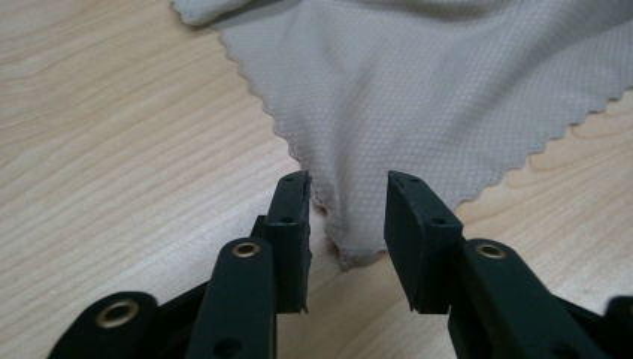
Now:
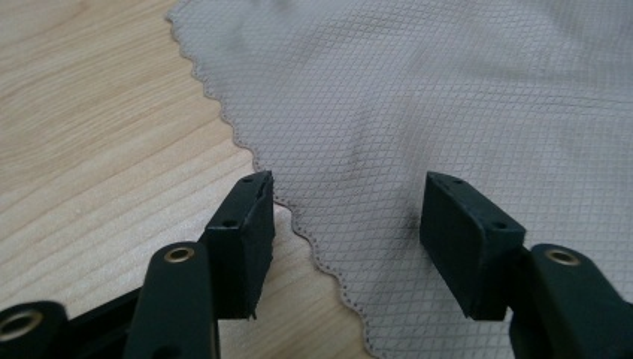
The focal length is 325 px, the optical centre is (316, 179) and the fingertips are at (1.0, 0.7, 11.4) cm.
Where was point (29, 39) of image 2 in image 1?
[58, 25]
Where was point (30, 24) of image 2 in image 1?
[57, 12]
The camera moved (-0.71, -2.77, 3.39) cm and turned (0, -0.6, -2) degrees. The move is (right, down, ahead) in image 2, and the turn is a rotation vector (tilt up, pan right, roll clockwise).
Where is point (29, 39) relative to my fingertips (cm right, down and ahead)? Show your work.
Same point in image 1: (58, 25)
Lens distortion: small
With the camera's turn undone = (58, 25) rotated by (0, 0.6, 2) degrees = (69, 17)
Shift in x = 69 - 29 = 40 px
Pixels from centre = 69 - 316 = -247 px
Depth = (focal length * move right - pixels from centre * move ahead) / shift = (325 * (-0.71) - (-247) * 3.39) / 40 = (-230.75 - (-837.33)) / 40 = 606.58 / 40 = 15.2 cm
Right of the camera ≈ -13.6 cm
Down from the camera ≈ -6.6 cm
From the fingertips = (right, down, depth) - fingertips = (-13.6, -6.6, 15.2) - (1.0, 0.7, 11.4) = (-14.6, -7.3, 3.8) cm
Between the fingers? no
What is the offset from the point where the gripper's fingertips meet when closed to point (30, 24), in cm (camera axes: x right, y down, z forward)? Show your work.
Same point in image 1: (57, 12)
Lens distortion: small
With the camera's turn undone = (57, 12) rotated by (0, 0.6, 2) degrees = (68, 5)
Shift in x = 68 - 30 = 38 px
Pixels from centre = 68 - 316 = -248 px
Depth = (focal length * move right - pixels from centre * move ahead) / shift = (325 * (-0.71) - (-248) * 3.39) / 38 = (-230.75 - (-840.72)) / 38 = 609.97 / 38 = 16.1 cm
Right of the camera = (x - centre x) * depth / focal length = (30 - 316) * 16.1 / 325 = -14.2 cm
Down from the camera = (y - centre y) * depth / focal length = (24 - 179) * 16.1 / 325 = -7.7 cm
From the fingertips = (right, down, depth) - fingertips = (-14.2, -7.7, 16.1) - (1.0, 0.7, 11.4) = (-15.2, -8.4, 4.7) cm
Between the fingers? no
